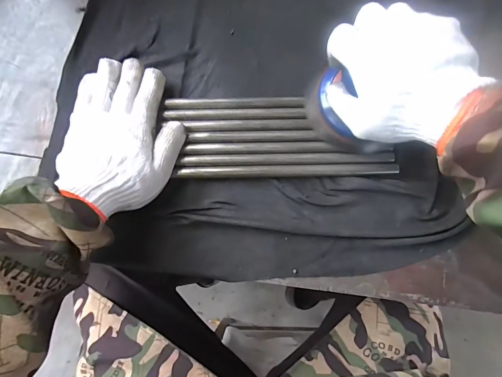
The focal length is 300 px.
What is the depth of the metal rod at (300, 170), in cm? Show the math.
Edges: (173, 173), (399, 169)
Actual size ~ 26.3 cm
Size in the image = sqrt((399 - 173)**2 + (173 - 169)**2) = 226 px
Depth = focal length * actual size / size in the image = 300 * 26.3 / 226 = 34.9 cm
